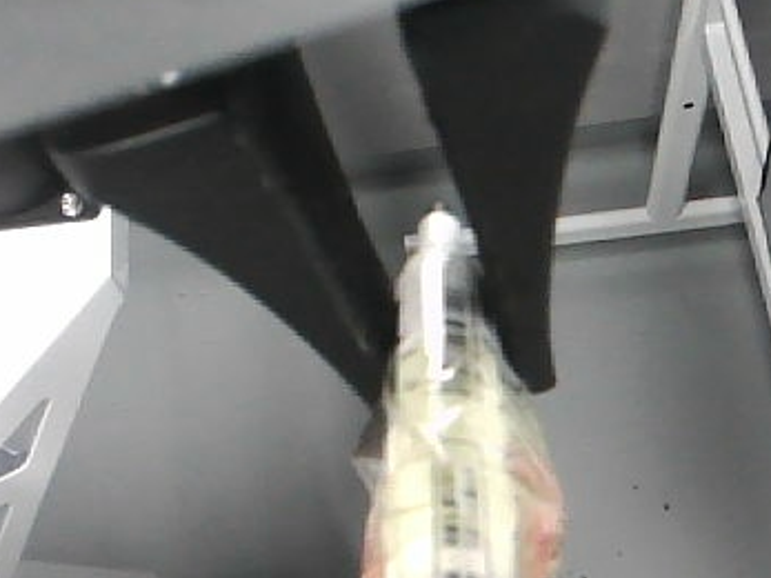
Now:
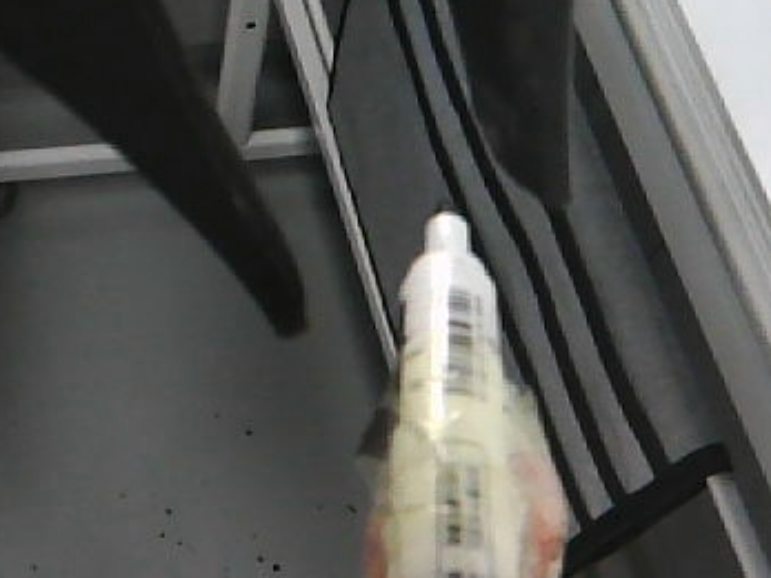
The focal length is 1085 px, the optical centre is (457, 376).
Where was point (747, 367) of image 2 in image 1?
out of view
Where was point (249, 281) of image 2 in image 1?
moved
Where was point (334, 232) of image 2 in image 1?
[766, 301]
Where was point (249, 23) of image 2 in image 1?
[687, 103]
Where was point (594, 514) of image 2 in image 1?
out of view
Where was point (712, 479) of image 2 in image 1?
out of view
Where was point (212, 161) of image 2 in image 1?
moved
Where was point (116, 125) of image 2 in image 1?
moved
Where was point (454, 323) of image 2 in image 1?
moved
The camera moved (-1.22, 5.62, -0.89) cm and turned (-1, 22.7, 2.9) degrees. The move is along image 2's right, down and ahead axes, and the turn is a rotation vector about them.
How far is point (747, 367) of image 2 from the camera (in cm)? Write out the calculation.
Same point in image 1: out of view, so can't triangulate
Depth by eye ~ 35.4 cm
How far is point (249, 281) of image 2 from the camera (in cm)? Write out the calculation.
Same point in image 1: it moved, so can't triangulate
Depth by eye ~ 14.4 cm
